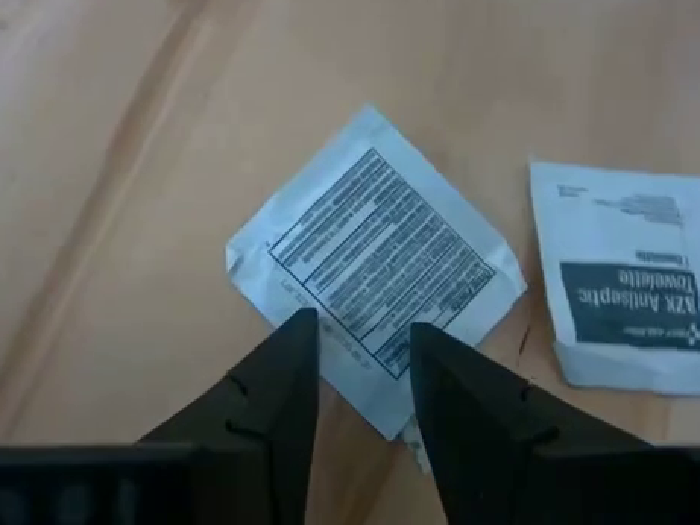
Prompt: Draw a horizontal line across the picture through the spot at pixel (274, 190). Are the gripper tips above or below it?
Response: below

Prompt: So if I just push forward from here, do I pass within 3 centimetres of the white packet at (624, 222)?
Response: no

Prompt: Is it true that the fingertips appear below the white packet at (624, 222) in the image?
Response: yes

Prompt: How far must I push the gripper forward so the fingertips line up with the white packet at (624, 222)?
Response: around 2.2 centimetres

